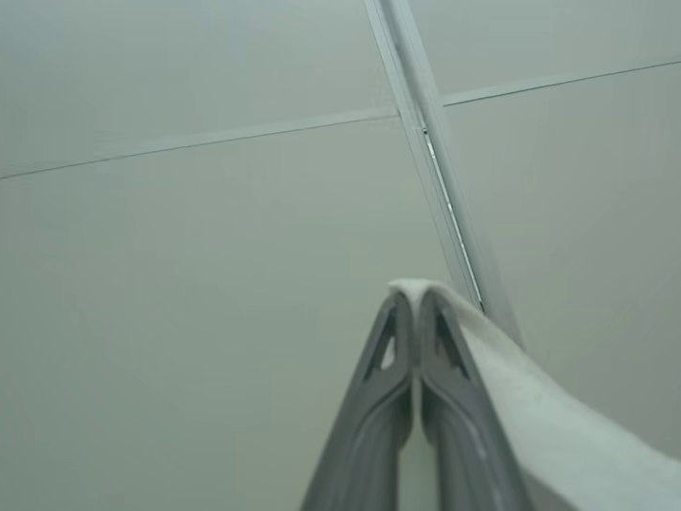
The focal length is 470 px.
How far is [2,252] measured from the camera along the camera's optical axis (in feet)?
2.262

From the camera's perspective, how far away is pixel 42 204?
2.335 feet

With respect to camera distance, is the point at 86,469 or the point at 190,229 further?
the point at 190,229

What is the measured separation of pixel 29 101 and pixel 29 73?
0.164 ft

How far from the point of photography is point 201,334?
0.654m

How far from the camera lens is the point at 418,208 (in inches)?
28.12

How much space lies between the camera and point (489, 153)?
75.2cm

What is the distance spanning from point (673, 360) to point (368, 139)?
593 mm

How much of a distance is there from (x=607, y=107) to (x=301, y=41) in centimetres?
55.0

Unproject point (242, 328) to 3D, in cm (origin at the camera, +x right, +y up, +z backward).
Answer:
(-12.9, -9.9, -65.7)

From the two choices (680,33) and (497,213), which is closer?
(497,213)

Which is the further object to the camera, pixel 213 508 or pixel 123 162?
pixel 123 162

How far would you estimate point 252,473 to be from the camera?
597mm

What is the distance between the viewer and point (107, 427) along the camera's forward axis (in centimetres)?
61.8

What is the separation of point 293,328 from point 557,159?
0.513 metres

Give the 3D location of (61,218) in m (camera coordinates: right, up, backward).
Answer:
(-0.376, 0.049, -0.706)

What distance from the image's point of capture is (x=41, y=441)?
0.613m

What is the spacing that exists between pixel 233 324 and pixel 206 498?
0.217 meters

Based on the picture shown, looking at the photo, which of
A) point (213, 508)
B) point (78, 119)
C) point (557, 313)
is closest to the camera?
point (213, 508)

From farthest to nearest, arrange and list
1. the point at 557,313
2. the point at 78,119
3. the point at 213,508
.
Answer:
the point at 78,119
the point at 557,313
the point at 213,508

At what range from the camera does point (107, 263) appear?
0.686m

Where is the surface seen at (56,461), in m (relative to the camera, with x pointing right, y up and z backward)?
(-0.339, -0.249, -0.605)

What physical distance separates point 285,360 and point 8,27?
682 mm
